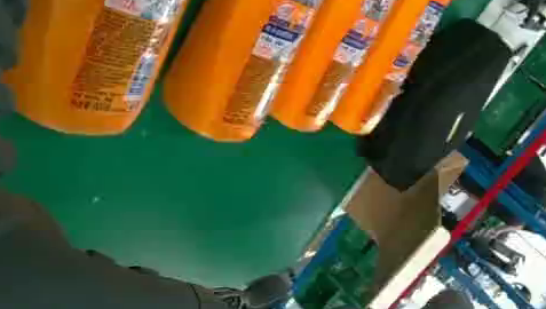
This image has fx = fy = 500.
Prompt: Find out if the point at x=229, y=100 is farther than 800 millimetres from the camera
Format: JSON
Response: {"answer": false}

Prompt: Estimate depth: the point at x=61, y=182. (in millimetres) Format: JSON
Response: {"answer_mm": 450}

Prompt: What's the distance to the bottle bases located at x=112, y=34 from the camera position (millimetres)? Format: JSON
Response: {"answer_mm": 290}

